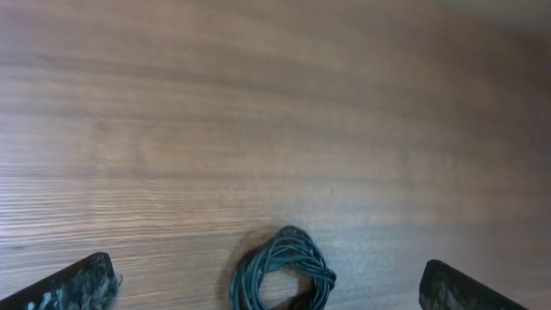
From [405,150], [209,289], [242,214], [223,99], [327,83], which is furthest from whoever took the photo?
[405,150]

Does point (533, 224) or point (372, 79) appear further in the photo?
point (533, 224)

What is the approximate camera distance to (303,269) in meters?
0.31

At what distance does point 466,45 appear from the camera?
58.9 cm

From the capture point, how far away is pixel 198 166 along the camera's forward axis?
30.8cm

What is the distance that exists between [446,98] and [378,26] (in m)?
0.16

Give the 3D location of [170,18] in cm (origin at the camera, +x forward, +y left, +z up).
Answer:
(33.5, 10.9, 14.3)

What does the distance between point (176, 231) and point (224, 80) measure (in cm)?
16.3

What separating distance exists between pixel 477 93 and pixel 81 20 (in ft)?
1.96

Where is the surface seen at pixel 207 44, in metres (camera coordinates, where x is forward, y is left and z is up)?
(0.347, 0.073, 0.120)

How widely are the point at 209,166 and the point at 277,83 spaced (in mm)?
132

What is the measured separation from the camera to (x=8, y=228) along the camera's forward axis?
23.1 centimetres

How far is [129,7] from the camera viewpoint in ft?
1.04

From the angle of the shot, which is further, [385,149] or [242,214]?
[385,149]

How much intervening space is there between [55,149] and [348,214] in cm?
29.8

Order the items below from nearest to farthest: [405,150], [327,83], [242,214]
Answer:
[242,214] → [327,83] → [405,150]

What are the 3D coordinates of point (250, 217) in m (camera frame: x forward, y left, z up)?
(0.318, 0.025, -0.062)

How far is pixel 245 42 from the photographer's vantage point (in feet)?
1.21

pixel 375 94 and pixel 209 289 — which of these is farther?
pixel 375 94

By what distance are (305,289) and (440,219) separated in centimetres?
23.3

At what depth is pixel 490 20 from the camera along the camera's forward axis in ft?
2.13

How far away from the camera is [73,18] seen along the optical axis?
11.46 inches

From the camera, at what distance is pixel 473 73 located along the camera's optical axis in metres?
0.57
